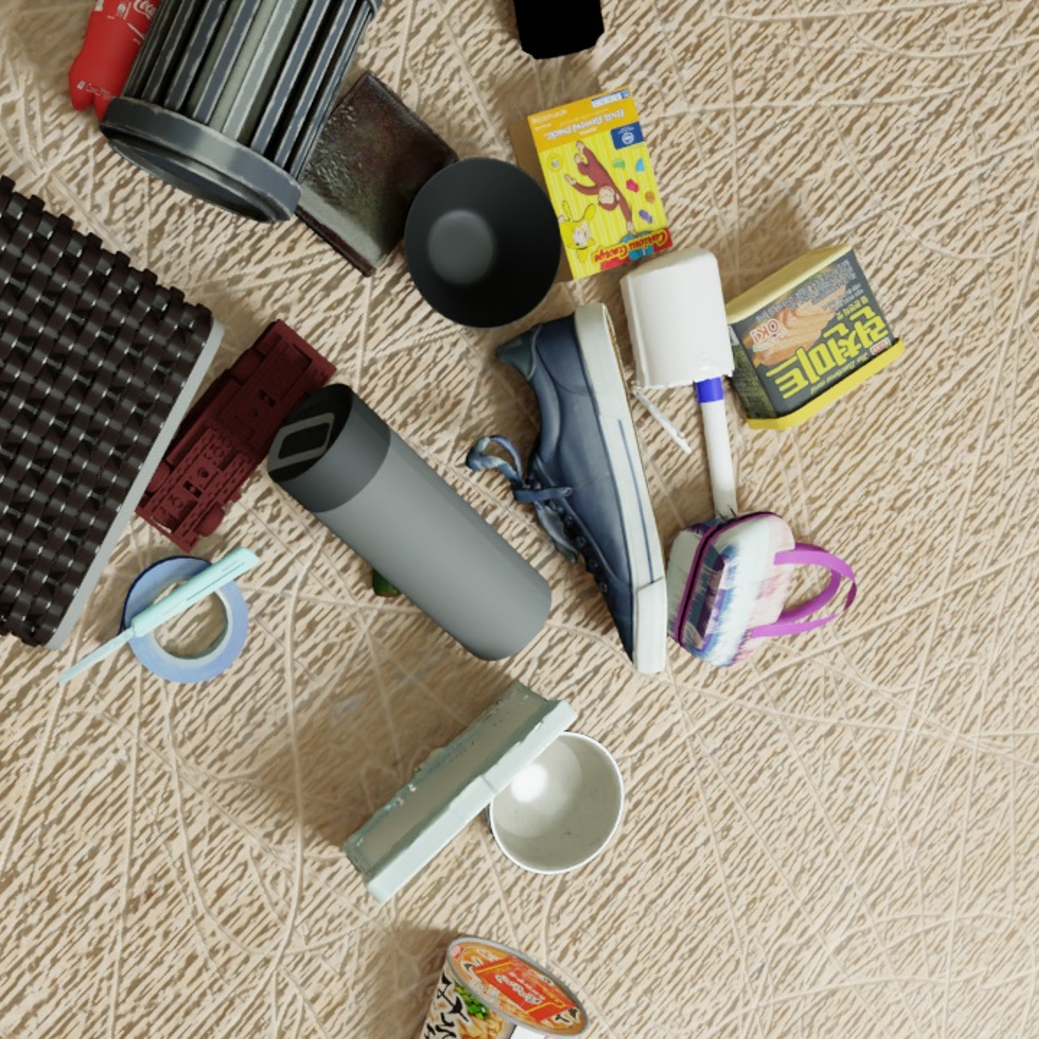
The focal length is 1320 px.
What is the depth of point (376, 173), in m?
0.965
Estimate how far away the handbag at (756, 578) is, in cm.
110.2
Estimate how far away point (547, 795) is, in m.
1.031
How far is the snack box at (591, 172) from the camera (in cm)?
102.5
